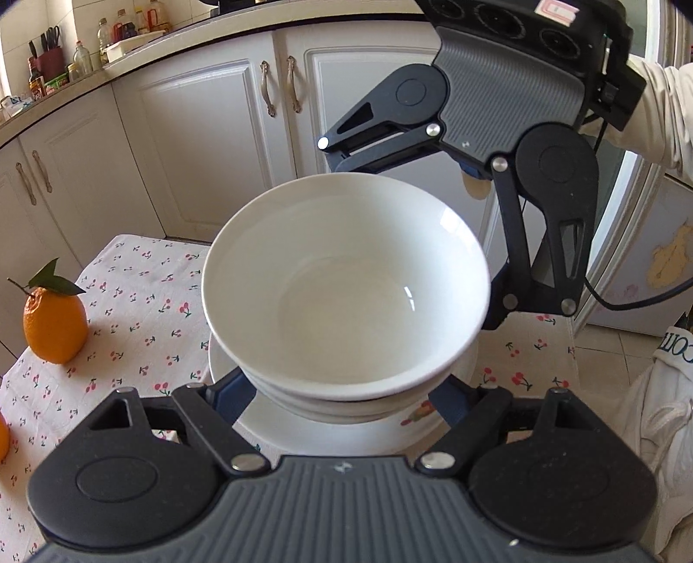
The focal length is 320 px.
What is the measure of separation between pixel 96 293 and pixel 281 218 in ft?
1.080

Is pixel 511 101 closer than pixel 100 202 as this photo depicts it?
Yes

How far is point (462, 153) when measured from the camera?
136 mm

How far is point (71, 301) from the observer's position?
240mm

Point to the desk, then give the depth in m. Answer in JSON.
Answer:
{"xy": [143, 303], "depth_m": 0.300}

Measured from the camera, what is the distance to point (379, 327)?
0.476 feet

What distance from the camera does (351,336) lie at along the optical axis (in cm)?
14.3

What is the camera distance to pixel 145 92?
68.6cm

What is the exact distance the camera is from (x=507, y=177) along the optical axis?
4.91 inches

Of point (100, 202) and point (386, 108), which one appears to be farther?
point (100, 202)

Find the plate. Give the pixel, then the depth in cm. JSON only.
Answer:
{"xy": [277, 429], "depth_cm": 16.9}

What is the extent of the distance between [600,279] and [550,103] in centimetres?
53.2

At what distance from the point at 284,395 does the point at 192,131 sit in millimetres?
925

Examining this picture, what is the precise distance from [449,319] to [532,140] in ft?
0.297

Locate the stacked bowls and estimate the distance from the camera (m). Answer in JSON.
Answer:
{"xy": [347, 290], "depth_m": 0.153}

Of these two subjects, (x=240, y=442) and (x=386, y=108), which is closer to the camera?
(x=240, y=442)

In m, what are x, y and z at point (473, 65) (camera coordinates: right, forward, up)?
(0.066, 0.123, 0.113)

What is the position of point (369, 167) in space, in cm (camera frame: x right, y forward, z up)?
(1.5, 17.0, 6.8)

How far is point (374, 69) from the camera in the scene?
21.61 inches

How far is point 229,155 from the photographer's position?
2.631 ft
